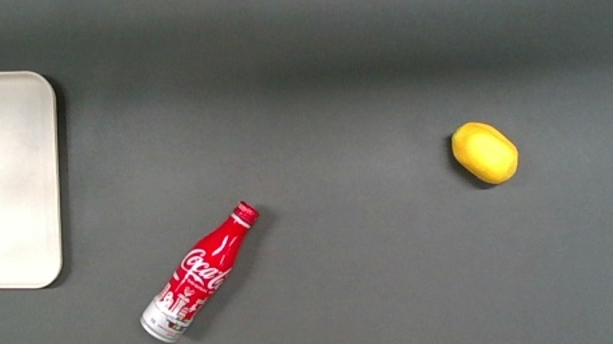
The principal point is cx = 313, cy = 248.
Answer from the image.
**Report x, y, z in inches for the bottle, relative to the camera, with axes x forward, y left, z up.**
(23.2, 4.9, -0.8)

